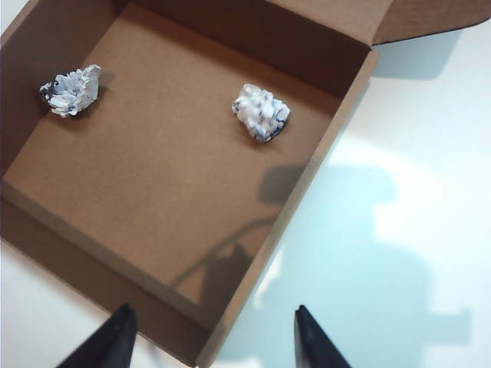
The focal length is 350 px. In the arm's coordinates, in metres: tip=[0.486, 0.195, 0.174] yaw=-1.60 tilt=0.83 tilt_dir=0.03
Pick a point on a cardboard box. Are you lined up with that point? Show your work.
Cardboard box: pixel (147, 199)
Going straight down, the gripper lands at: (241, 303)
Gap right in the image ≈ -0.074 m
Gap up in the image ≈ 0.064 m
Image right, in the arm's axes = (cos(yaw), sin(yaw)) = (cos(-1.60), sin(-1.60)) = (-0.029, -1.000)
Image up, in the arm's axes = (-sin(yaw), cos(yaw)) = (1.000, -0.029)
Move = gap right × image right + gap up × image up = -0.074 × (-0.029, -1.000) + 0.064 × (1.000, -0.029) = (0.066, 0.072) m
New position = tip + move = (0.486, 0.195) + (0.066, 0.072) = (0.552, 0.267) m
Length of the move = √(0.066² + 0.072²) = 0.098 m
Lined up (within 0.02 m)? 0.098 ≥ 0.02, so no
